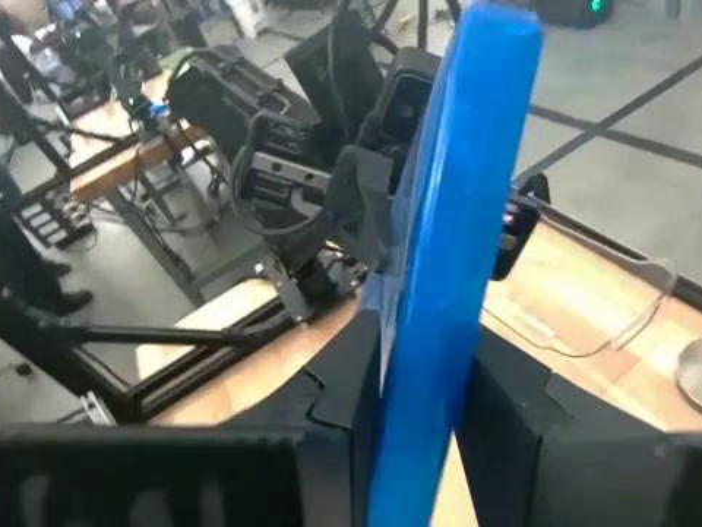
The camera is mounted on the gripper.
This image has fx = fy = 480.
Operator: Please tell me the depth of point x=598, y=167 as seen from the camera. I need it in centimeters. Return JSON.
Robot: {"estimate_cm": 224.2}
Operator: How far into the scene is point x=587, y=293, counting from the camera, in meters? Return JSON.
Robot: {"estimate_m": 0.669}
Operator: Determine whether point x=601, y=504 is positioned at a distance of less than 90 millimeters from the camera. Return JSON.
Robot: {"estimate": true}
